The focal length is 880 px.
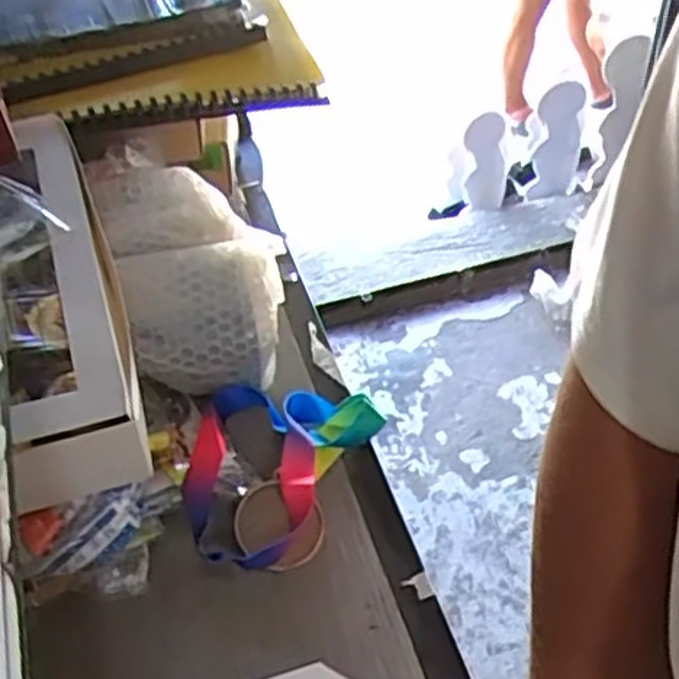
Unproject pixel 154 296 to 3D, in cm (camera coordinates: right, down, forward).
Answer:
(-13.9, -3.2, 66.8)

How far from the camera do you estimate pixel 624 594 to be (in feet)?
1.26

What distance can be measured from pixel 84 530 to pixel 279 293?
226mm

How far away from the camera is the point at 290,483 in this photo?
2.108ft

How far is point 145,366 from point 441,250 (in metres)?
1.30

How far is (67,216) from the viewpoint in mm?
620

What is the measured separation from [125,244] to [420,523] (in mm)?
968

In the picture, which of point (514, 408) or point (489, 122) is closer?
point (514, 408)

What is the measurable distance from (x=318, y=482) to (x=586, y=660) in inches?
11.71

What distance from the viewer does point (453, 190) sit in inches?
84.06

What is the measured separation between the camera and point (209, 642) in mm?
588

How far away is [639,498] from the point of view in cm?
37.2

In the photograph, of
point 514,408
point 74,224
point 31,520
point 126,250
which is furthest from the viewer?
point 514,408

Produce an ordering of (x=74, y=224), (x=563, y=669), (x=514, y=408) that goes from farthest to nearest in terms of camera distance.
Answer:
(x=514, y=408), (x=74, y=224), (x=563, y=669)

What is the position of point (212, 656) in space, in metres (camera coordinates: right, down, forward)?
(-0.082, 0.206, 0.582)

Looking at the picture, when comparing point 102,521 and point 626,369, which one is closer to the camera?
point 626,369

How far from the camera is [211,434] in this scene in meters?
0.66

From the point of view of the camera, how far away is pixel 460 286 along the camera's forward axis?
1.84m

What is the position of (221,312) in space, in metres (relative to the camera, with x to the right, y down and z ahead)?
(-0.088, -0.020, 0.663)

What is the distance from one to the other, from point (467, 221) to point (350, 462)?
53.87 inches

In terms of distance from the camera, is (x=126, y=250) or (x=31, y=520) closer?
(x=31, y=520)

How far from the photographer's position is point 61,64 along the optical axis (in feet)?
2.45

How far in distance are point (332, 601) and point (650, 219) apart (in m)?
0.38
